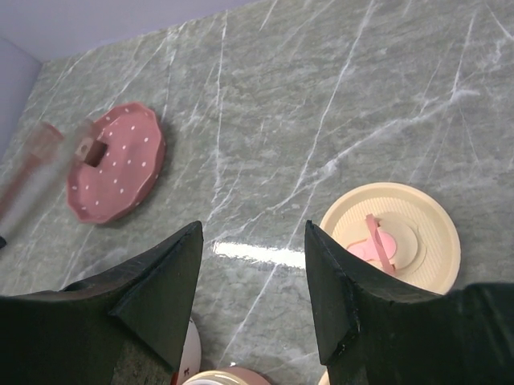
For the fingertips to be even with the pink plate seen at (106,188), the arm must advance 221 mm.
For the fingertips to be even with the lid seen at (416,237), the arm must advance 56 mm.
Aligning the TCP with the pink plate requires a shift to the left.
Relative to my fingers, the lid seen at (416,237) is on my right.
